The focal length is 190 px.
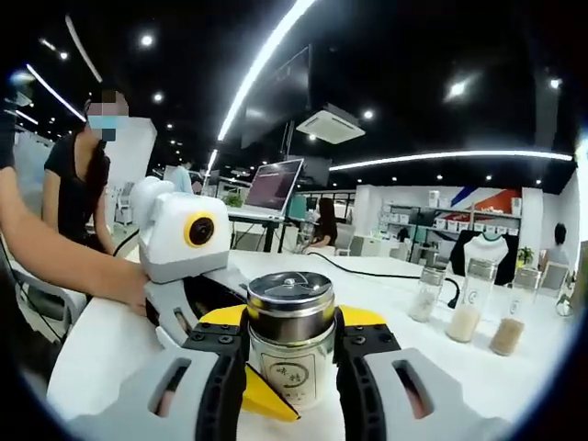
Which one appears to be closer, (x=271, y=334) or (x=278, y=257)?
(x=271, y=334)

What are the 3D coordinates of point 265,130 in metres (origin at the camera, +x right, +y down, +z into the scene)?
(-0.121, -0.399, 0.794)

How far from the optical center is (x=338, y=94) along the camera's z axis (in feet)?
8.18

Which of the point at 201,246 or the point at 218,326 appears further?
the point at 201,246

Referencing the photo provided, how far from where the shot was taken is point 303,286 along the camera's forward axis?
0.309ft

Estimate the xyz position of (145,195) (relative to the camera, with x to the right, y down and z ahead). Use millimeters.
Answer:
(-108, -19, 113)

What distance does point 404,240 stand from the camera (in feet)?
14.84

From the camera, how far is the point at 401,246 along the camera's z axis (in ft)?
11.79

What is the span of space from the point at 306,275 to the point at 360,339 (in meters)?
0.05

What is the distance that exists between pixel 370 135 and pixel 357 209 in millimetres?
2396

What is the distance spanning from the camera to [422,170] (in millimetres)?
4366

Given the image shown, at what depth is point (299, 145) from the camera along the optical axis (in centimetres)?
463.8

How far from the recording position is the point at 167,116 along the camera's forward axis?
348.8cm

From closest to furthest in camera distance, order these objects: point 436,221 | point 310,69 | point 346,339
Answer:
point 346,339 < point 310,69 < point 436,221

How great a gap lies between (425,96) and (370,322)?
3.17 m

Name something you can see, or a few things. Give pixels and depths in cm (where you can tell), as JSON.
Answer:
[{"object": "seasoning bottle", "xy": [291, 339], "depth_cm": 7.6}, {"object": "white table", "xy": [101, 344]}, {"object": "black cable", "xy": [369, 274]}]

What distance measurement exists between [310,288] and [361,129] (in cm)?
340.9

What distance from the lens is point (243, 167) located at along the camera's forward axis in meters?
5.38
